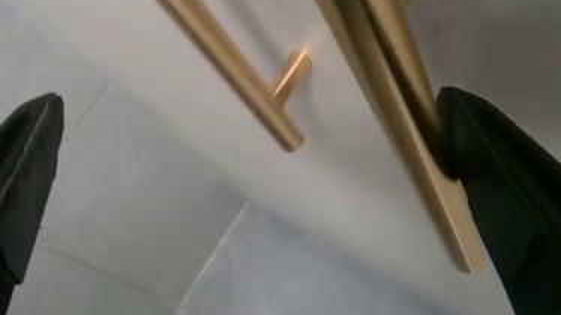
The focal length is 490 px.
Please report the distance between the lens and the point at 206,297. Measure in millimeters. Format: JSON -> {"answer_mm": 826}
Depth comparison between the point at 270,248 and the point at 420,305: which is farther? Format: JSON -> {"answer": "point at 270,248"}
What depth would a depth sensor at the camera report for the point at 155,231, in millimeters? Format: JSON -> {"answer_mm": 721}
